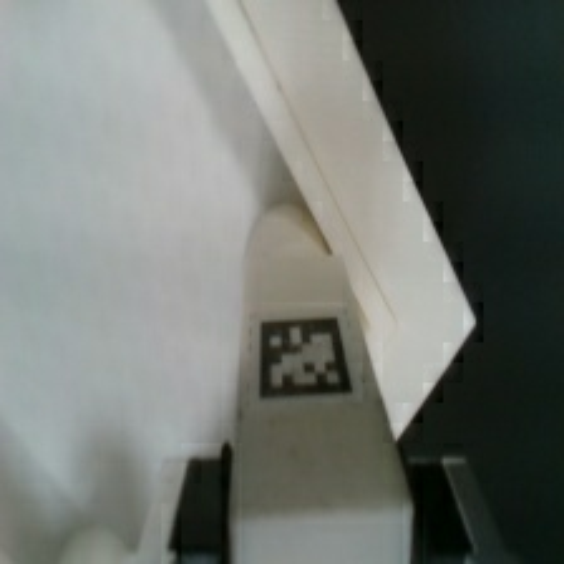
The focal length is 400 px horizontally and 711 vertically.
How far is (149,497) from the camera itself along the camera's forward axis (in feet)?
0.572

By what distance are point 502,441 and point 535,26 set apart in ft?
0.337

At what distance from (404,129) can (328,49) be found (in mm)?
48

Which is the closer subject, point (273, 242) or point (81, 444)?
point (273, 242)

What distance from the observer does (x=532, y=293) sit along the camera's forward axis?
17.1 centimetres

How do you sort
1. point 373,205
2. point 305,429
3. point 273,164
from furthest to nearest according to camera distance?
point 273,164 > point 373,205 > point 305,429

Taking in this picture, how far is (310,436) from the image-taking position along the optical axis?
7.2cm

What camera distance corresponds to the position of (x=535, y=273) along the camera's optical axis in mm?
169

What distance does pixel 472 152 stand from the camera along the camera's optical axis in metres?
0.156

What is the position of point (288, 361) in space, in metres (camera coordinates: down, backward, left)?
(0.010, -0.084, 0.000)

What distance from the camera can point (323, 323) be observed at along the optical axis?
92 mm

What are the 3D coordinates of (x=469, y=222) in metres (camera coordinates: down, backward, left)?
(-0.013, -0.162, -0.074)

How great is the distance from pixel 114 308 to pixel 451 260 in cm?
13.6

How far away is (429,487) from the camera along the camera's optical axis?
8.1 cm

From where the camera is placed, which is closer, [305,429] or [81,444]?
[305,429]

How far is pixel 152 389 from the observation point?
6.47 inches

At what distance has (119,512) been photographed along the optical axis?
0.573ft

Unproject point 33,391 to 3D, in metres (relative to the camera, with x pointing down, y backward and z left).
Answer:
(0.026, -0.160, 0.101)

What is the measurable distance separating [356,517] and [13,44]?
0.141m

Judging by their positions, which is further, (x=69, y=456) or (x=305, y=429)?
(x=69, y=456)

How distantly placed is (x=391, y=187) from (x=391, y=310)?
2.5 centimetres

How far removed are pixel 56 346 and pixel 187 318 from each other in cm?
5.1

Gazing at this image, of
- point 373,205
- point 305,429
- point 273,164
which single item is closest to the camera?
point 305,429
